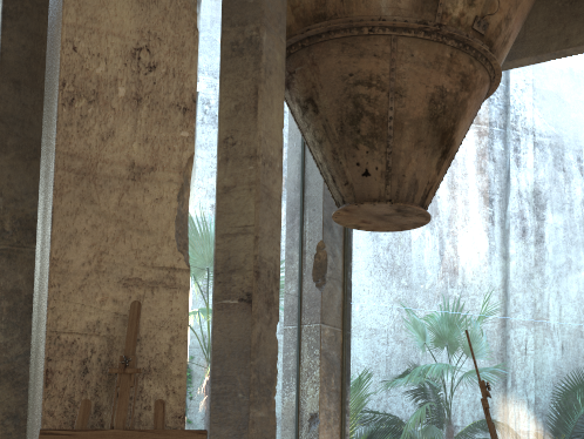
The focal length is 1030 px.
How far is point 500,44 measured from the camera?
28.4 ft

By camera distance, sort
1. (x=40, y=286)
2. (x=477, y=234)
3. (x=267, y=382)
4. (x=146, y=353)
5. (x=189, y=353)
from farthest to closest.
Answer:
(x=477, y=234) → (x=189, y=353) → (x=267, y=382) → (x=40, y=286) → (x=146, y=353)

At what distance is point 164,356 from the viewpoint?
4.78 meters

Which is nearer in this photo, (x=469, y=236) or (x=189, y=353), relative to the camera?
(x=189, y=353)

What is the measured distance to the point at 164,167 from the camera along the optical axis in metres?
5.02

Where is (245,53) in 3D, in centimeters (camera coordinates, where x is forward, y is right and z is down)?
(698, -28, -104)

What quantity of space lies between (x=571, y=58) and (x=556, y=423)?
2361 centimetres

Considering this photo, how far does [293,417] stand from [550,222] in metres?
22.2

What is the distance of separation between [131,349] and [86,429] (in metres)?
0.39

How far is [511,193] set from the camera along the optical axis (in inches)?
2170

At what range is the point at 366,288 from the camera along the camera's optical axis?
52.1 meters

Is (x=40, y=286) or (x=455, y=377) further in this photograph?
(x=455, y=377)

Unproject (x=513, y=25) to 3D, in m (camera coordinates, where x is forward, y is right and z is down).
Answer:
(8.75, 1.83, -1.59)

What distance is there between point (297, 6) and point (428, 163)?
1.57 metres

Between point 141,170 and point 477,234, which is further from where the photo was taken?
point 477,234

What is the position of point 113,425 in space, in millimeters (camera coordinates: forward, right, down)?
(4632, -800, 917)

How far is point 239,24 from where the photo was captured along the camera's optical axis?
7057 mm

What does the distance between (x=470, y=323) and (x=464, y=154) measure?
10547 millimetres

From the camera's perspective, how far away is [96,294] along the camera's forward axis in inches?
188

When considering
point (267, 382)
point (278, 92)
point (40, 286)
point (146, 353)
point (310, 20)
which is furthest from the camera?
point (310, 20)

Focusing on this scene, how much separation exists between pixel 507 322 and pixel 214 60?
1959 cm

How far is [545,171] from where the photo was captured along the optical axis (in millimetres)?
55843

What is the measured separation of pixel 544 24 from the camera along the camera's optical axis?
1035 cm
